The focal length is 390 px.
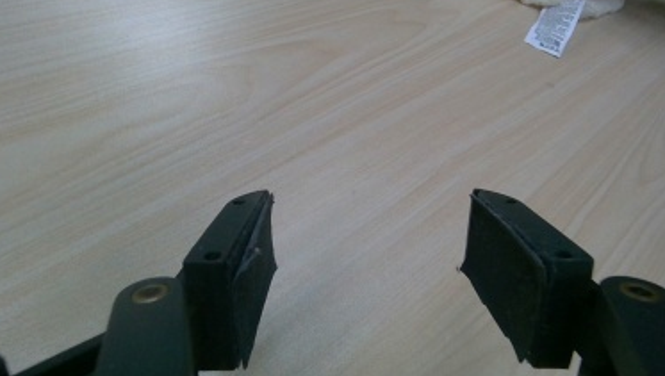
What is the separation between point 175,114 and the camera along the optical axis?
18.6 centimetres

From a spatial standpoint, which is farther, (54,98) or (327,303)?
(54,98)

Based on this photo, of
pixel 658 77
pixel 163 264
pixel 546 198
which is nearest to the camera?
pixel 163 264

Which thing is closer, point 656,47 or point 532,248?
point 532,248

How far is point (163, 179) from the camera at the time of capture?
0.545ft

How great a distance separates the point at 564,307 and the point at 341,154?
135 millimetres

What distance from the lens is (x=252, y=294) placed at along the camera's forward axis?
82 millimetres

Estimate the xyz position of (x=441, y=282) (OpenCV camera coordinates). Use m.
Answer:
(0.047, 0.041, 0.166)

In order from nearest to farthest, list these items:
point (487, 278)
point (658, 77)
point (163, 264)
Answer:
point (487, 278) → point (163, 264) → point (658, 77)

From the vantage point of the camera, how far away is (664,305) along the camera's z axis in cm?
6.0

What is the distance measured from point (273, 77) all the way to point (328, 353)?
14.4cm

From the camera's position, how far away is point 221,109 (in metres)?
0.193

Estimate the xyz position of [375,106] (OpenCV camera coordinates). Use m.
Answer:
(0.024, -0.046, 0.216)

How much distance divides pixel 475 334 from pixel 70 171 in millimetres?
179

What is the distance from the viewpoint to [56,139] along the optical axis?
0.544 ft

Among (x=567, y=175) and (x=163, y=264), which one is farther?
(x=567, y=175)

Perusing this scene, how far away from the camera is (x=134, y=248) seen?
5.83 inches

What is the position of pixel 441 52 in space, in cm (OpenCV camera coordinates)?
(7.2, -9.0, 25.7)

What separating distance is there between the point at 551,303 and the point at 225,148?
0.149 meters

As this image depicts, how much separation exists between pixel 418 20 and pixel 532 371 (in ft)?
0.745

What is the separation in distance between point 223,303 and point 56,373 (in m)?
0.027

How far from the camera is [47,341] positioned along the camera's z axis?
12.6 centimetres

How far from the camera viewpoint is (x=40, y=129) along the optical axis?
6.58 inches
